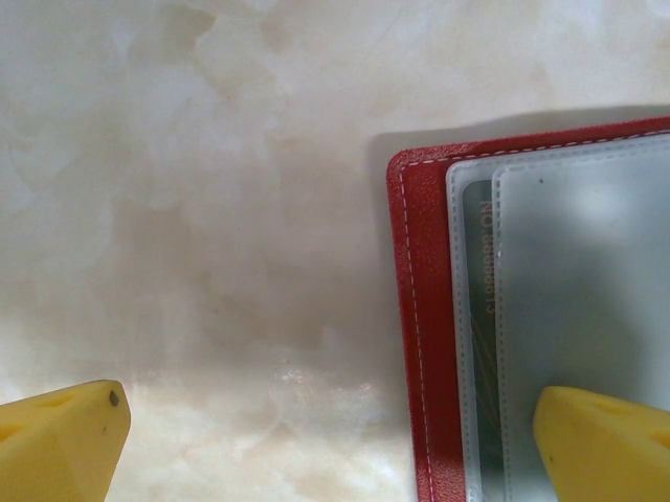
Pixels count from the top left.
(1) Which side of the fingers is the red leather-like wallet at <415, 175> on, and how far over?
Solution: 0.7 in to the right.
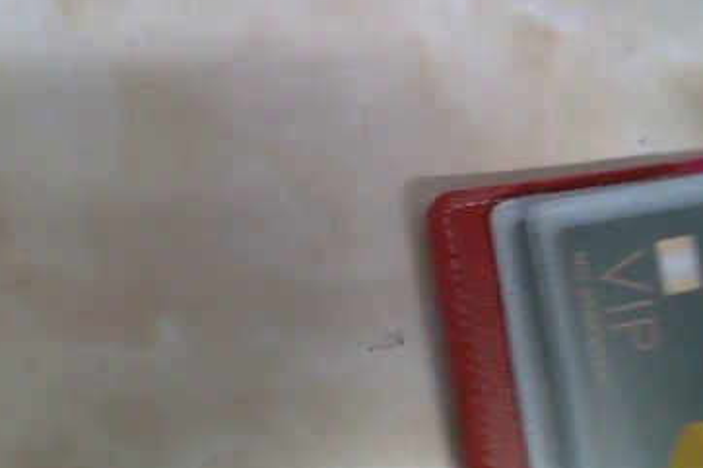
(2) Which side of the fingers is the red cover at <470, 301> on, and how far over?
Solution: 1.4 in to the right.
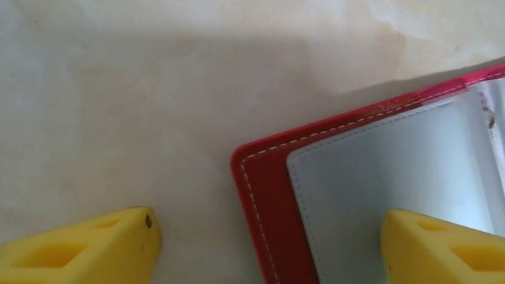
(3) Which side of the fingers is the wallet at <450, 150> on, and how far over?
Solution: 2.2 in to the right.
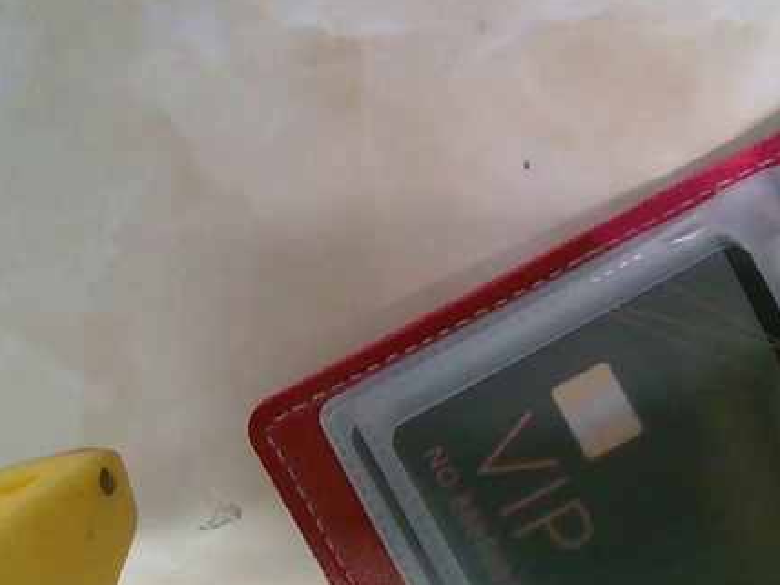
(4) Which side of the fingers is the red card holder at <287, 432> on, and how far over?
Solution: 1.2 in to the left.
